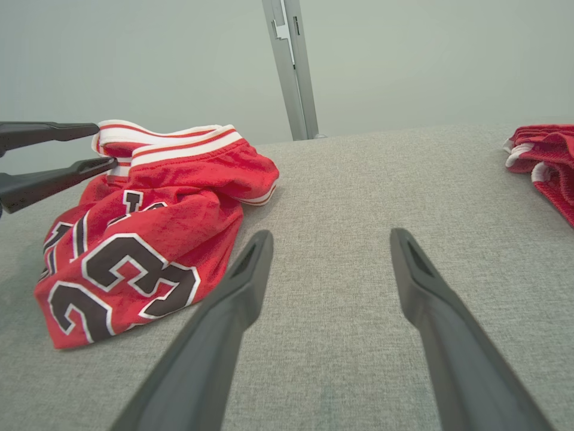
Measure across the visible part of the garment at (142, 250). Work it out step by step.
Physical span ≈ 18.5 cm
Edges: (101, 339), (200, 127)
Span in the image = √((200 - 101)² + (339 - 127)²) = 234 px
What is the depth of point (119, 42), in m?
0.660
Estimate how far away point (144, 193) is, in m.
0.230
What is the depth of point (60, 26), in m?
0.640
